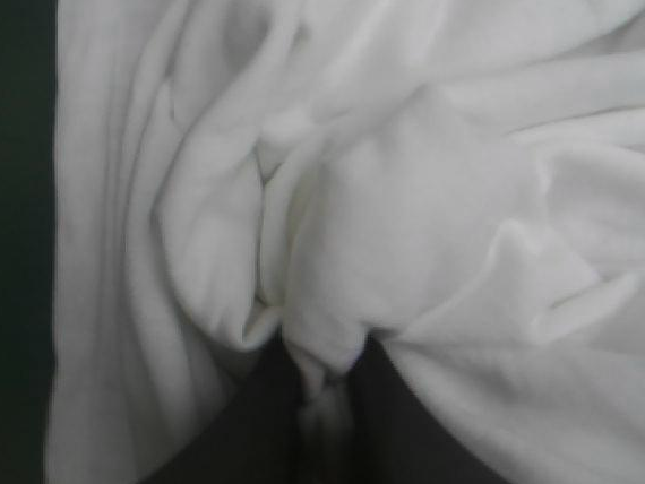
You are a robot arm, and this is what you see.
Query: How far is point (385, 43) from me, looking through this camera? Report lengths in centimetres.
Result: Seen from the camera, point (385, 43) lies at a depth of 11.9 cm.
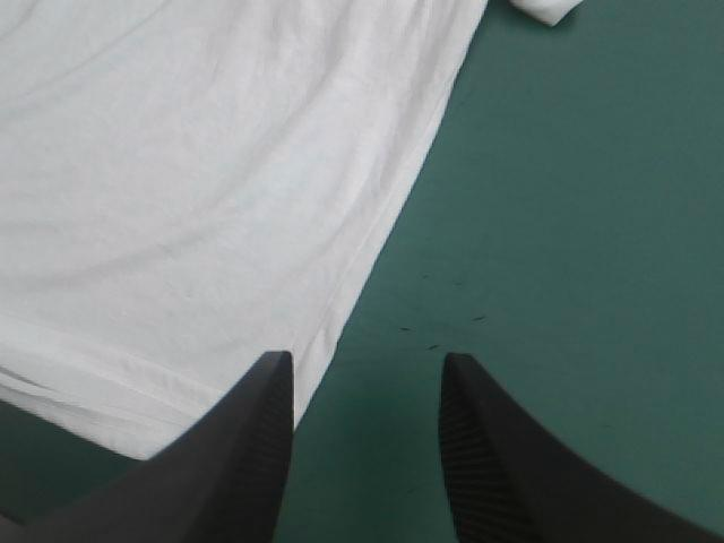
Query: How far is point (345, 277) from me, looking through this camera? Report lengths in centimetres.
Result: Seen from the camera, point (345, 277) lies at a depth of 33.2 cm.
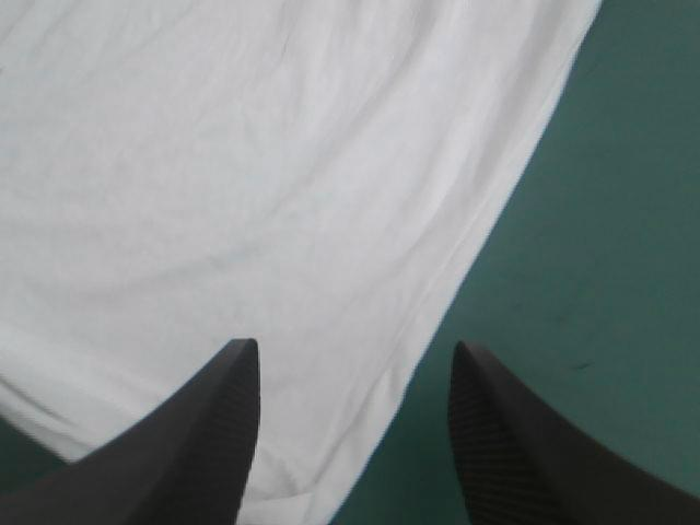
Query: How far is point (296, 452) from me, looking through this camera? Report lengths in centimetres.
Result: Seen from the camera, point (296, 452) lies at a depth of 25.5 cm.
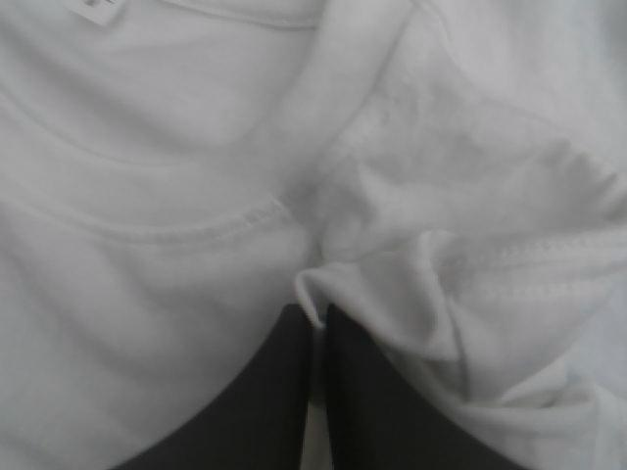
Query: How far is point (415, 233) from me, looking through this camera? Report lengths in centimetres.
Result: Seen from the camera, point (415, 233) lies at a depth of 12.2 cm.
